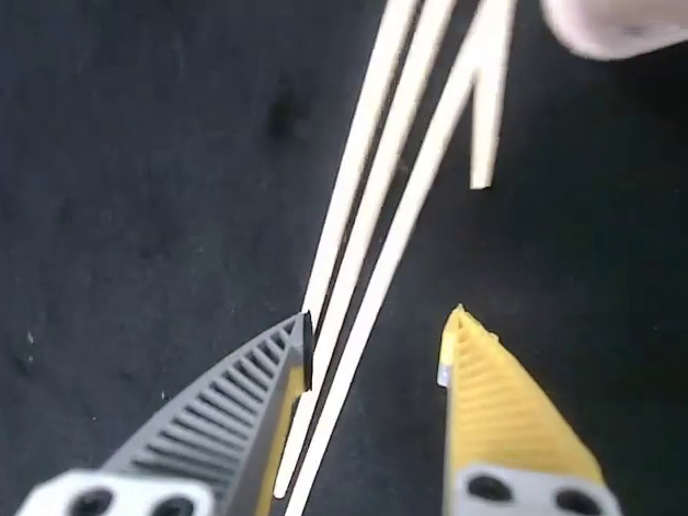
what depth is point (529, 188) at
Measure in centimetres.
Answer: 15.0 centimetres
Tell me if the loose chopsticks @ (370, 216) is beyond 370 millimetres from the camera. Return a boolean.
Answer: False
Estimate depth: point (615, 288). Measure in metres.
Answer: 0.157 metres
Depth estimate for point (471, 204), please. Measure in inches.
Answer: 6.0 inches
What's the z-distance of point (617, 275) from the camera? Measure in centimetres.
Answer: 15.6 centimetres
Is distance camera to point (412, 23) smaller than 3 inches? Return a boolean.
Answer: False
